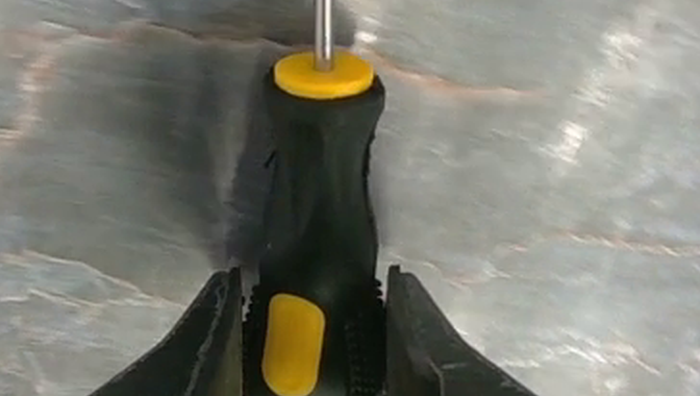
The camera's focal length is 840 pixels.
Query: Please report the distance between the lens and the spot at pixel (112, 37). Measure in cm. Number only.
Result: 12.2
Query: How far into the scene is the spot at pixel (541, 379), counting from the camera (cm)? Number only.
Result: 18.9
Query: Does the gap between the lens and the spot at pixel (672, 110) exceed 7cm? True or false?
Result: True.
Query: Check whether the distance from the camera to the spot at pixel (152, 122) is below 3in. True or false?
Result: False.
